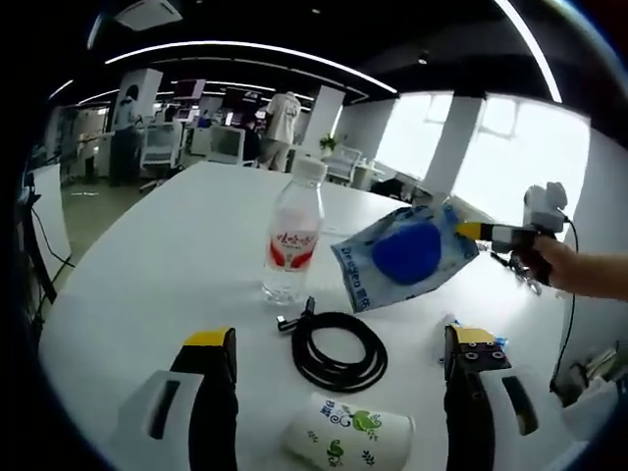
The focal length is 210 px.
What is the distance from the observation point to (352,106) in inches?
218.85

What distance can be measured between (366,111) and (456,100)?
300.1 cm

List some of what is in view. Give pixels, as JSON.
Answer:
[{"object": "black coiled cable", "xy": [339, 351]}, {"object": "clear water bottle", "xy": [293, 235]}, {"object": "white cup", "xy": [348, 434]}]

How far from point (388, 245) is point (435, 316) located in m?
0.168

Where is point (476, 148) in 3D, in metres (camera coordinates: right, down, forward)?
(1.980, -1.303, 2.186)

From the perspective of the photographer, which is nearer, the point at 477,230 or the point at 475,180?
the point at 477,230

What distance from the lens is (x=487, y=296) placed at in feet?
1.495

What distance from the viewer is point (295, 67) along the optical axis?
11.769 ft

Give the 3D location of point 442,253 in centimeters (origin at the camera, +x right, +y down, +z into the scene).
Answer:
(16.0, 1.7, 28.0)

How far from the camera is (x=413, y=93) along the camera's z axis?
3240mm

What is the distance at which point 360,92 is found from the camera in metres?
4.430

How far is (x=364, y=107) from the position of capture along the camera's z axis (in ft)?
16.120

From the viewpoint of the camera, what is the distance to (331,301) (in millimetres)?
290

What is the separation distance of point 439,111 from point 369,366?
395.8 cm

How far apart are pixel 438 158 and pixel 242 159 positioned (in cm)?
277.9

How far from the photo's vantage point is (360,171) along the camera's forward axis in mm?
3354

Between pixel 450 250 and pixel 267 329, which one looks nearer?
pixel 267 329

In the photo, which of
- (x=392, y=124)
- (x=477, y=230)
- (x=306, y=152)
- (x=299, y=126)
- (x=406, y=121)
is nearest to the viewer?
(x=477, y=230)
